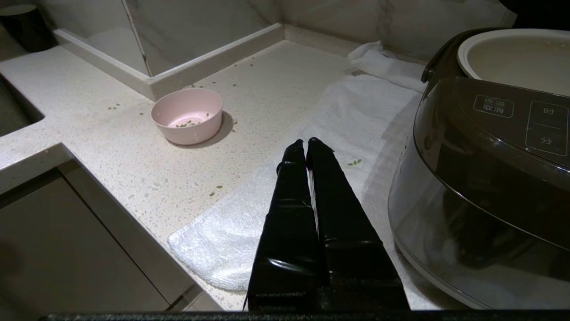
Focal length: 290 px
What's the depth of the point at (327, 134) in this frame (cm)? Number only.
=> 48.2
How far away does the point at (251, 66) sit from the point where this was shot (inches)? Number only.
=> 26.8
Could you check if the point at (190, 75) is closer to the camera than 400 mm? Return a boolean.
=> false
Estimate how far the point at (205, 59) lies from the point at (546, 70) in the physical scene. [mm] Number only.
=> 587
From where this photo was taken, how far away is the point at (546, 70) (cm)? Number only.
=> 35.5
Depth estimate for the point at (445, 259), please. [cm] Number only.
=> 22.8
